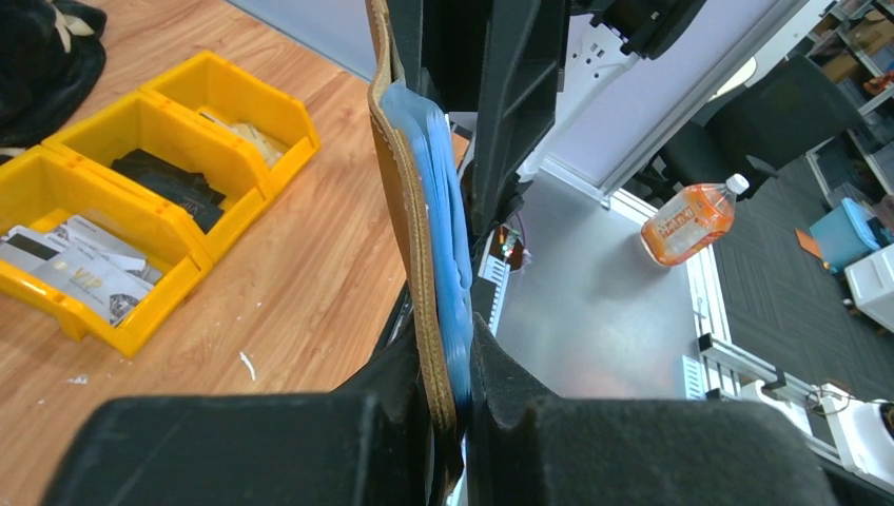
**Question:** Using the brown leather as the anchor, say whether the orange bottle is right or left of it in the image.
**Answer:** Right.

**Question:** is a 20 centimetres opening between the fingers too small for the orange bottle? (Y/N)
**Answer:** N.

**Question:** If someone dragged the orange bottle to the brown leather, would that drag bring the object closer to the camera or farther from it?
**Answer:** Closer.

